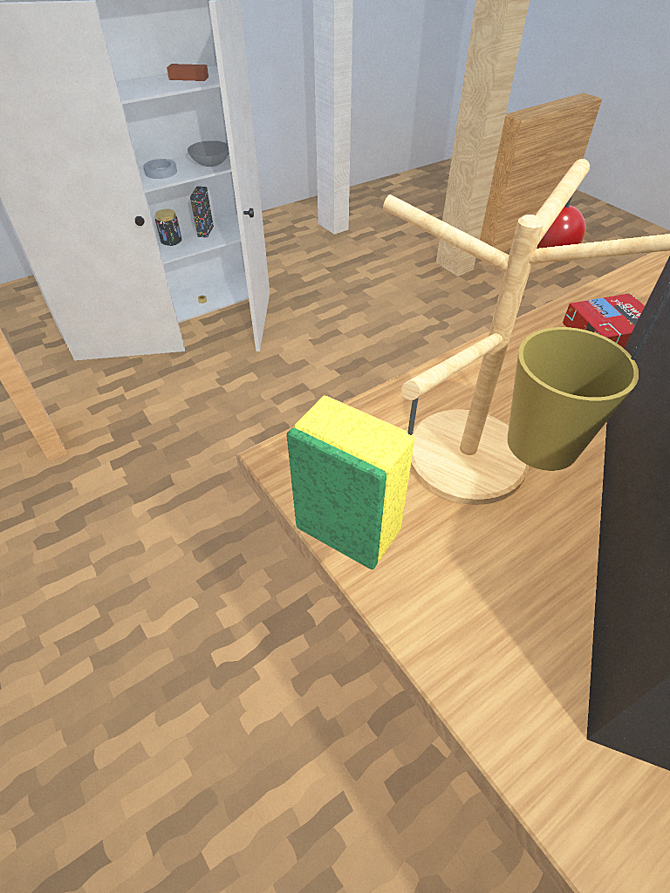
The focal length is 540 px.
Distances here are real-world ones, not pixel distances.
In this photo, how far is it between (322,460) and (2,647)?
1.306m

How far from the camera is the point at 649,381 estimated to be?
434 millimetres

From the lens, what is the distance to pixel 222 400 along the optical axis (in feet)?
5.916

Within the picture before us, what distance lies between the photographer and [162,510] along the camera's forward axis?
150.4cm

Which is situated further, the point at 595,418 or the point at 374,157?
the point at 374,157

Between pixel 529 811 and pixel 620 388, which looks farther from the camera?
pixel 620 388

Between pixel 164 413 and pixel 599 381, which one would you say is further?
pixel 164 413

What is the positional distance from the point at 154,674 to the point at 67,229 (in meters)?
1.276

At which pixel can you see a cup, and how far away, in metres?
(558,415), 0.351 metres

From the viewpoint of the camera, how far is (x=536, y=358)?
0.394 metres

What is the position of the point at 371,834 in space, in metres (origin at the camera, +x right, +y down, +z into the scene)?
(0.068, 0.725, 1.011)

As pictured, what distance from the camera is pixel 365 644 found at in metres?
1.251

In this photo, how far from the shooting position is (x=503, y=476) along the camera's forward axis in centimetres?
47.6

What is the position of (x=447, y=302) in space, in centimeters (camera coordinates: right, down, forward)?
(45.5, -58.6, 219.5)

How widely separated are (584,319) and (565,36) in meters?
2.878

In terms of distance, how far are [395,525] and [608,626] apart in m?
0.168

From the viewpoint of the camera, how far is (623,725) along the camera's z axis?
1.040ft

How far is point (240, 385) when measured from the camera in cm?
185.6
